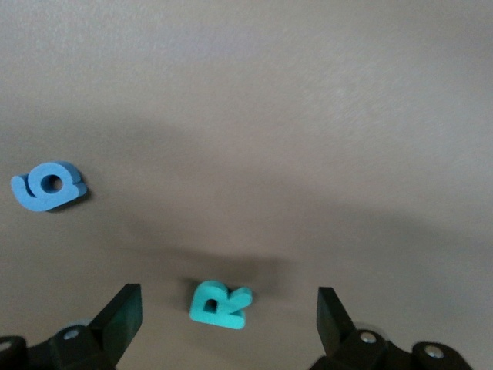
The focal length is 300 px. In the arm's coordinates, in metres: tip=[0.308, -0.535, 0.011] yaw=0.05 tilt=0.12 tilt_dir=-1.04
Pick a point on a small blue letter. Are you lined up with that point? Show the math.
Small blue letter: pixel (35, 193)
Where the gripper would land: (230, 284)
Offset right in the picture ~ -0.102 m
Offset up in the picture ~ 0.062 m
Picture right, in the arm's axes = (cos(yaw), sin(yaw)) = (cos(0.05), sin(0.05)) = (0.999, 0.050)
Picture up, in the arm's axes = (-sin(yaw), cos(yaw)) = (-0.050, 0.999)
Move = offset right * picture right + offset up * picture up = -0.102 * (0.999, 0.050) + 0.062 * (-0.050, 0.999) = (-0.105, 0.057) m
Target = tip + move = (0.308, -0.535) + (-0.105, 0.057) = (0.203, -0.478) m
Length of the move = sqrt((-0.105)**2 + 0.057**2) = 0.119 m
Lined up (within 0.02 m)? 0.119 >= 0.02, so no
